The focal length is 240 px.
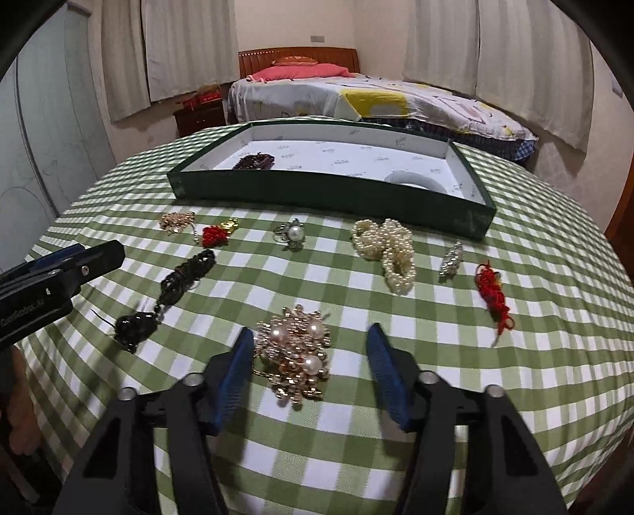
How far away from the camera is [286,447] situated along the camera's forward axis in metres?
0.09

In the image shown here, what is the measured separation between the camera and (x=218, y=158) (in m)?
0.30

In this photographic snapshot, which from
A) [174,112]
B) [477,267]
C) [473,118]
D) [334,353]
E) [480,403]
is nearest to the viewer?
[480,403]

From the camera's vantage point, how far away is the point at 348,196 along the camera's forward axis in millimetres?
184

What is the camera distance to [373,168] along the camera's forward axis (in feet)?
0.85

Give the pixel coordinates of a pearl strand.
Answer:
(386, 252)

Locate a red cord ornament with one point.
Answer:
(493, 295)

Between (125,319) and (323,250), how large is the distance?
0.466 feet

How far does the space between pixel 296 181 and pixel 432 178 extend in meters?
0.17

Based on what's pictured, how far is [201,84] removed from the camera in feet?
5.24

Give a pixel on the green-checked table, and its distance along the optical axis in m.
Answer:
[455,353], 0.110 m

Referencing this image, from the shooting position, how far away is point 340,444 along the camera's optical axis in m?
0.09

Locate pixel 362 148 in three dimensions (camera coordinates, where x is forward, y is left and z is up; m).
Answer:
(0.312, -0.077, 0.177)

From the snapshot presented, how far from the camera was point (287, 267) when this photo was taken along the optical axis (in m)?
0.16

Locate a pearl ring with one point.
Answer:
(291, 234)

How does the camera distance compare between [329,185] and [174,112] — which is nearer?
[329,185]

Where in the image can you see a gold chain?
[176,222]

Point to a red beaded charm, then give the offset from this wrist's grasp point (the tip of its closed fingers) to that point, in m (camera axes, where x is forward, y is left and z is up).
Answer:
[216, 235], offset (0.047, 0.072, 0.065)

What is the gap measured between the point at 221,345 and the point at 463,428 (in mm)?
132

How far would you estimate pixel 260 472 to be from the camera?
0.08 metres

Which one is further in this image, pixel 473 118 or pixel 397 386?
pixel 473 118

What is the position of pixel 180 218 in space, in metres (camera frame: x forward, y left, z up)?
(0.208, 0.124, 0.051)

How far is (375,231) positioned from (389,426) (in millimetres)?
128
